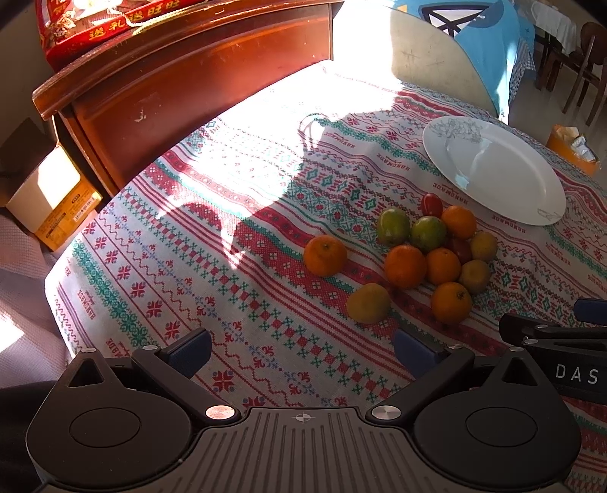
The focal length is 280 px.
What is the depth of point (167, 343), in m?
0.187
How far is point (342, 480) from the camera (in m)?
0.041
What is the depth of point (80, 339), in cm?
18.5
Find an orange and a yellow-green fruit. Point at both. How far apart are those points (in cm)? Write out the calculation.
Orange: pixel (405, 262), depth ≈ 19.3 cm
Yellow-green fruit: pixel (367, 305), depth ≈ 18.1 cm
Difference across the image ≈ 4.1 cm
Depth difference = 19.3 − 18.1 = 1.2 cm
Distance = √(difference across the image² + depth difference²) = √(4.1² + 1.2²) = 4.3 cm
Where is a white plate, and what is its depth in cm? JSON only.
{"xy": [494, 167], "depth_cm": 27.5}
